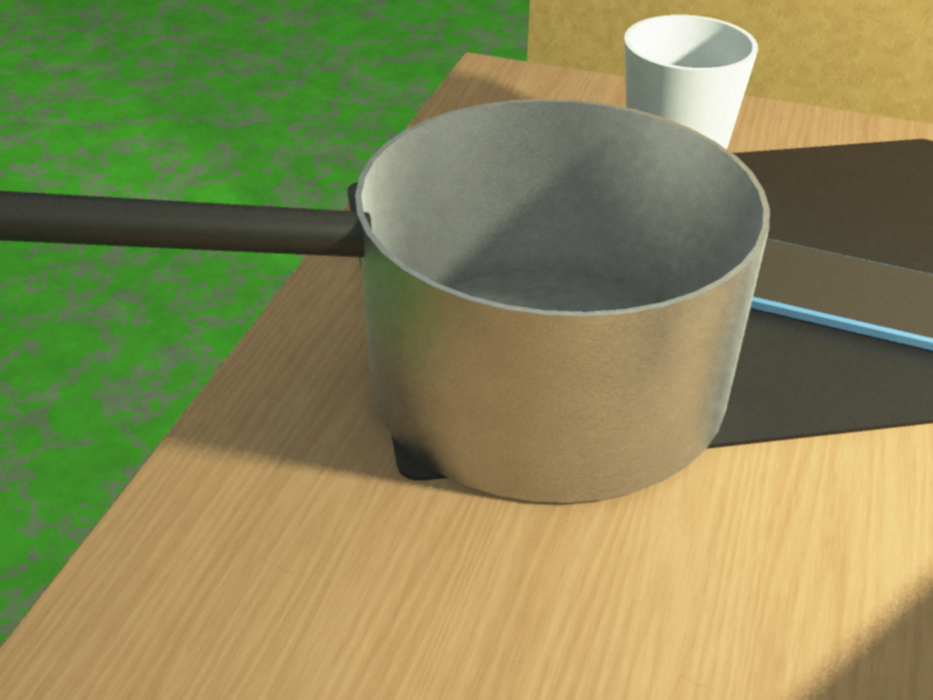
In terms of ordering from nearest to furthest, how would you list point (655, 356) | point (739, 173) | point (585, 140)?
point (655, 356), point (739, 173), point (585, 140)

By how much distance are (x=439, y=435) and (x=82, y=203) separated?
19.5 cm

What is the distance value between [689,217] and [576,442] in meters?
0.17

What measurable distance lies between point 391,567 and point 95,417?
1174mm

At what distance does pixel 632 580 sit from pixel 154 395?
123.0 centimetres

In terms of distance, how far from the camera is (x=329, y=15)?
2695mm

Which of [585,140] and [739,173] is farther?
[585,140]

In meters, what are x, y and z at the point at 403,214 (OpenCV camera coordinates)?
(-0.034, -0.074, 0.644)

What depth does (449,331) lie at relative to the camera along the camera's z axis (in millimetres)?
522

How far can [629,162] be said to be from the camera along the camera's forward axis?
2.167 feet

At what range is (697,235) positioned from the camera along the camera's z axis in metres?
0.65

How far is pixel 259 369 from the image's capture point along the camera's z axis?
65.0 centimetres

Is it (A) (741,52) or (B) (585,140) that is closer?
(B) (585,140)

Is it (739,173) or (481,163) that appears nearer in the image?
(739,173)

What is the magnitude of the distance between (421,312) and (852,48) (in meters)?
0.75

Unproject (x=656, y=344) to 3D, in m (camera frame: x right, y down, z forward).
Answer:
(0.083, -0.002, 0.516)

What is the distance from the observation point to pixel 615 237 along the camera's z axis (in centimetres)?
69.1

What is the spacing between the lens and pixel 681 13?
3.770 feet

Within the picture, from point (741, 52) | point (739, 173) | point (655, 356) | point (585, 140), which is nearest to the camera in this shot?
point (655, 356)

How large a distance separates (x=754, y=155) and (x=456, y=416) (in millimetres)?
395

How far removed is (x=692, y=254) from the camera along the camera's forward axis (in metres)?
0.66

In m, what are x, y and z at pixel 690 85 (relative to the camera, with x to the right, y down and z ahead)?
(0.136, -0.161, 0.717)

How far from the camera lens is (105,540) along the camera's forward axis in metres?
0.55
